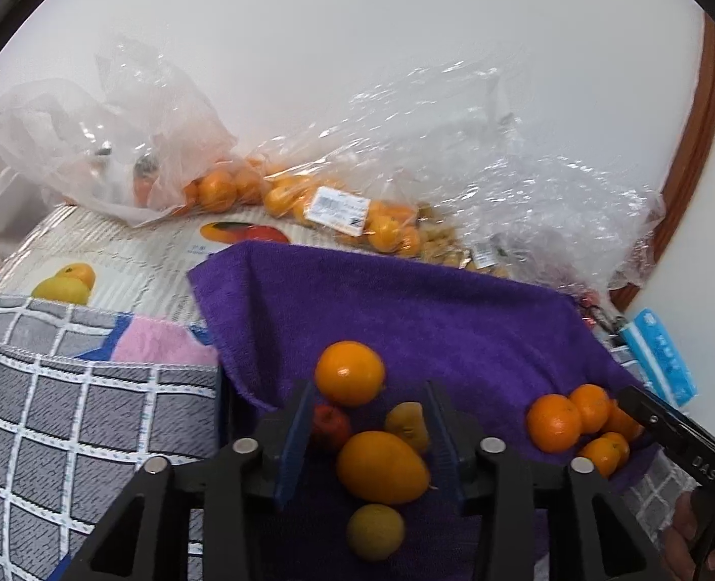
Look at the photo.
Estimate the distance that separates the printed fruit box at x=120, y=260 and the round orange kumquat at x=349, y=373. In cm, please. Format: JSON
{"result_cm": 19.4}
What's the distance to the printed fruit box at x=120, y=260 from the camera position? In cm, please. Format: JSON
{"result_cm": 18.7}
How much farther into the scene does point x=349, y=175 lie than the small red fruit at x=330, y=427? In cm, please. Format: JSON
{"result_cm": 16.6}
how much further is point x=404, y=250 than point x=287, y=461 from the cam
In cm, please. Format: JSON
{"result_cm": 23.4}
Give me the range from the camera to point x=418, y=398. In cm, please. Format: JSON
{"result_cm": 17.2}
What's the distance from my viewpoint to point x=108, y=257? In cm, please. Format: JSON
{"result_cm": 18.4}
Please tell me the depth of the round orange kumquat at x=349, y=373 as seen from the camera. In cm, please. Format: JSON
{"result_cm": 14.2}
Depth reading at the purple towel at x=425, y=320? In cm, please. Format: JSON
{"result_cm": 23.2}
